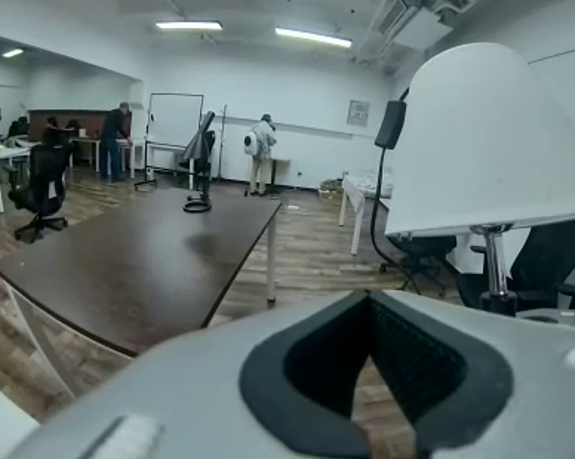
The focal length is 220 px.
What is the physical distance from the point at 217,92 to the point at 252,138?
61.88 inches

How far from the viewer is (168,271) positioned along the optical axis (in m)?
0.690

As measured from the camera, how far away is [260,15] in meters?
2.766

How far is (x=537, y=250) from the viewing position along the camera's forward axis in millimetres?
834

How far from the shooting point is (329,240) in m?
2.685

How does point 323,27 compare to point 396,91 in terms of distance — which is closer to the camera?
point 323,27

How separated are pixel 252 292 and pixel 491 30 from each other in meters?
3.292

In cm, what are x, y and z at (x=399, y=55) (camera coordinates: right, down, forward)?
(187.8, -321.1, 295.5)

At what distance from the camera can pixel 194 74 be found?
394.4 cm

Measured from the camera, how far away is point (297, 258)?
2.294 metres

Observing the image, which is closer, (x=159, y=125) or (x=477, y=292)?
(x=477, y=292)

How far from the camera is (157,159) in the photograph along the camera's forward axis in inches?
177.79

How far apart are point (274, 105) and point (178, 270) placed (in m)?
4.229

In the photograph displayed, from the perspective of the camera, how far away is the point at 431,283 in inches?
70.56

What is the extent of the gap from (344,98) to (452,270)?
149.00 inches

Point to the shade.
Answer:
(495, 147)

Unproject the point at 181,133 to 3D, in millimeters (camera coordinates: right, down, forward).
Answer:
(-1870, -1506, 3646)
